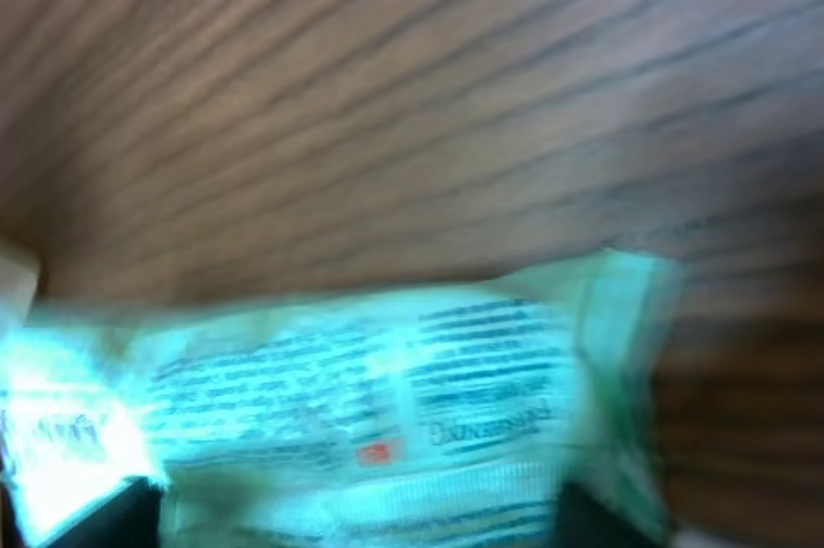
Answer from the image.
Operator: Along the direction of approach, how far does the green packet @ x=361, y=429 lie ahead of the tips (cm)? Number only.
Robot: 1.0
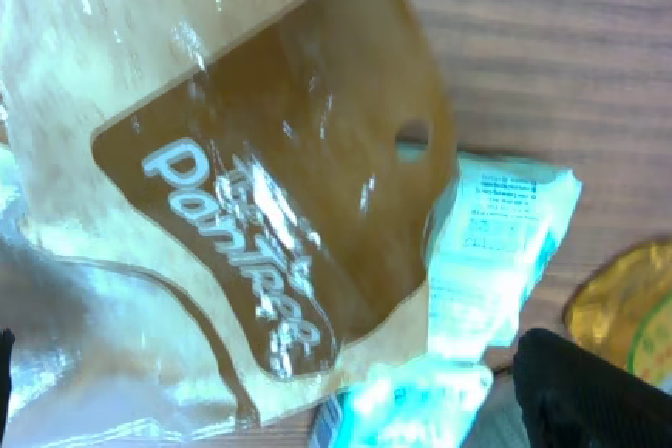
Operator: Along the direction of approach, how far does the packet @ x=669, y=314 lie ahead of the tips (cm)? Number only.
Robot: 6.6
